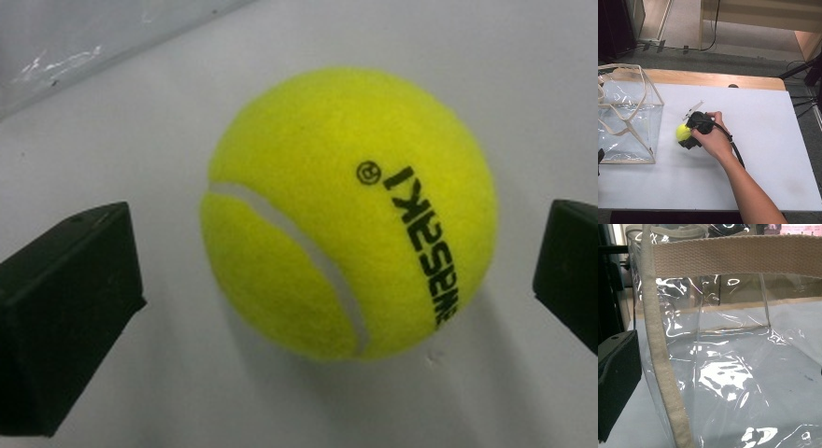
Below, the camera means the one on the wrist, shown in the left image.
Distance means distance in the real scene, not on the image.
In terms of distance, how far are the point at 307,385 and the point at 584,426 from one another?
8.0cm

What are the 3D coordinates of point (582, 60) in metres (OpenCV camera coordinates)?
(0.099, -0.057, 0.139)

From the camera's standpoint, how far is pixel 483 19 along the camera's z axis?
145 millimetres

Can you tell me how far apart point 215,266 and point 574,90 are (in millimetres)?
135

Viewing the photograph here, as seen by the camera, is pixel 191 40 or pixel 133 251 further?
pixel 191 40

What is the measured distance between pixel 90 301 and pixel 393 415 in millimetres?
90

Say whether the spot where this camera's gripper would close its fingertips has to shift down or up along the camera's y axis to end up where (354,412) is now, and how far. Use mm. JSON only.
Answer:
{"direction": "down", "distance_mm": 49}

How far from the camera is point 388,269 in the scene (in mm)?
71

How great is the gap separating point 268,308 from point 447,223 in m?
0.038

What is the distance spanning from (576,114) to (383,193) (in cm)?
10.8

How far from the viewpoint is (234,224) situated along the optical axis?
79mm

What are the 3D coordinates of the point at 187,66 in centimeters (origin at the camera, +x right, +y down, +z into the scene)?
(-4.1, -5.8, 14.9)

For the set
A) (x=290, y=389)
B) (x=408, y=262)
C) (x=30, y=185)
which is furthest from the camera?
(x=30, y=185)

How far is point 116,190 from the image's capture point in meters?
0.140

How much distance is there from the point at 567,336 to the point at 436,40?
0.108m

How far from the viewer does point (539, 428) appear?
0.115 metres

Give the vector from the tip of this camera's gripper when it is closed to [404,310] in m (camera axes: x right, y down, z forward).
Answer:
(0.008, 0.010, -0.037)

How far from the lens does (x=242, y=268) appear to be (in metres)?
0.080

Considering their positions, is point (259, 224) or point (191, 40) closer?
point (259, 224)

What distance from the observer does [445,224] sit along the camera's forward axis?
0.234ft

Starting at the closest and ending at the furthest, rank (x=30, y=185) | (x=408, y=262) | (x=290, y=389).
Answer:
(x=408, y=262) → (x=290, y=389) → (x=30, y=185)

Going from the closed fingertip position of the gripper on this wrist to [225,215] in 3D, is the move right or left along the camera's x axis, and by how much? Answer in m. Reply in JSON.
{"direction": "left", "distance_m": 0.026}

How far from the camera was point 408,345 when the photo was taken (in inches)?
3.31

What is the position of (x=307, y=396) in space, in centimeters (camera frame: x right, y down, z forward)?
(0.3, 5.2, 12.1)

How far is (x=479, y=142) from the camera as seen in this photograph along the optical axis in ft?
0.445

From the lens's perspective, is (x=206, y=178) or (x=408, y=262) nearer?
(x=408, y=262)

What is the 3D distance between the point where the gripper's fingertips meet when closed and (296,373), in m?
0.042
